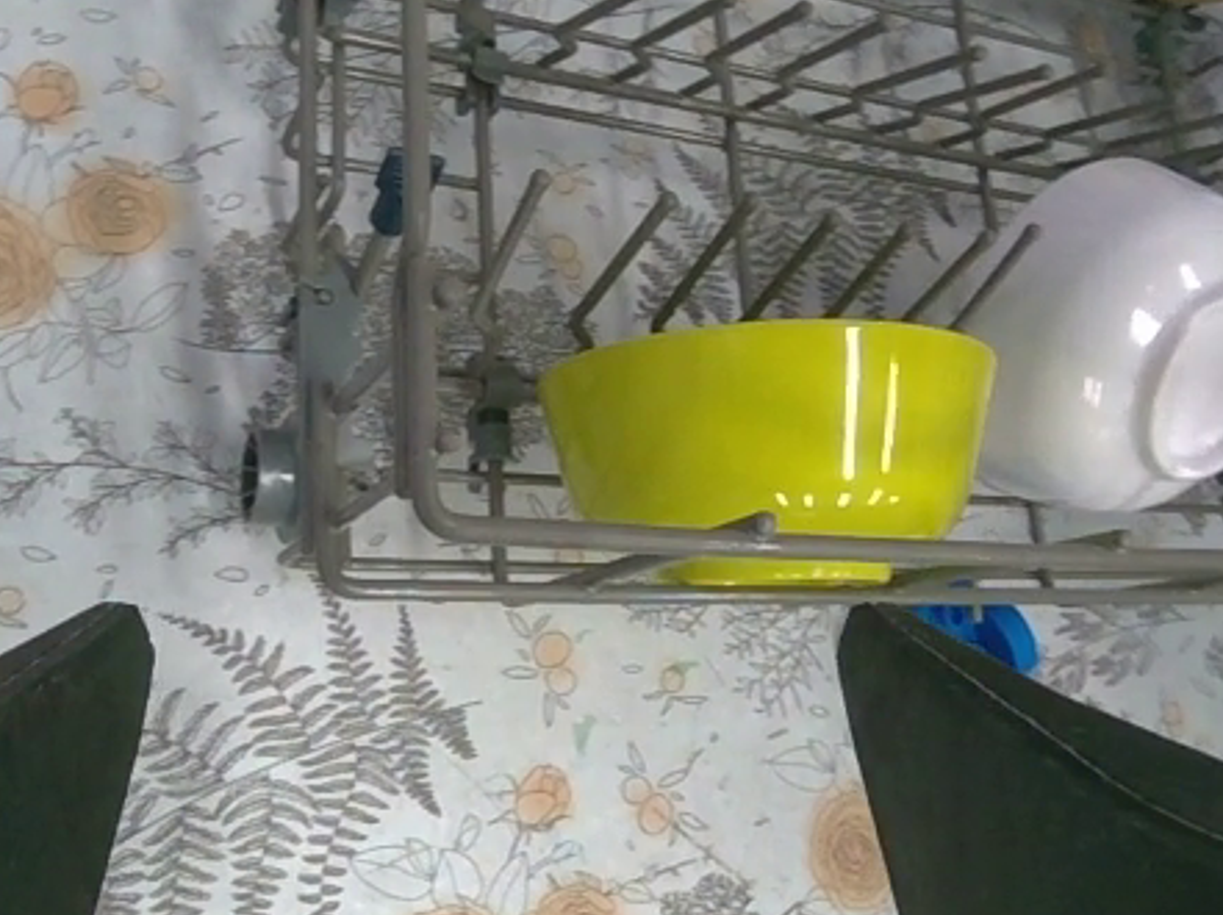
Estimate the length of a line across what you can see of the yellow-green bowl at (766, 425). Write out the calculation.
Real span ~ 10.1 cm
Opposite edges: (546, 411), (980, 436)
Span in the image = sqrt((980 - 546)**2 + (436 - 411)**2) = 435 px
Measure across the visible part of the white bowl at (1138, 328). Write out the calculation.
Real span ~ 10.1 cm
Opposite edges: (1106, 162), (1150, 506)
Span in the image = sqrt((1150 - 1106)**2 + (506 - 162)**2) = 347 px
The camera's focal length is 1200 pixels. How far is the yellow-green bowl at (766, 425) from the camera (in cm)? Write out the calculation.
Distance from the camera = focal length * real span / span in the image = 1200 * 10.1 / 435 = 27.9 cm
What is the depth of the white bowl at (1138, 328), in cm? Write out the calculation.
Distance from the camera = focal length * real span / span in the image = 1200 * 10.1 / 347 = 34.9 cm
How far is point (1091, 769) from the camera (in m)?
0.090
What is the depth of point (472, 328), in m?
0.378
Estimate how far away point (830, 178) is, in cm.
44.9
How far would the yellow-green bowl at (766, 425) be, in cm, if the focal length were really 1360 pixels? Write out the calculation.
Distance from the camera = focal length * real span / span in the image = 1360 * 10.1 / 435 = 31.6 cm
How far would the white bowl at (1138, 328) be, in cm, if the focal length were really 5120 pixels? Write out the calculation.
Distance from the camera = focal length * real span / span in the image = 5120 * 10.1 / 347 = 149.0 cm
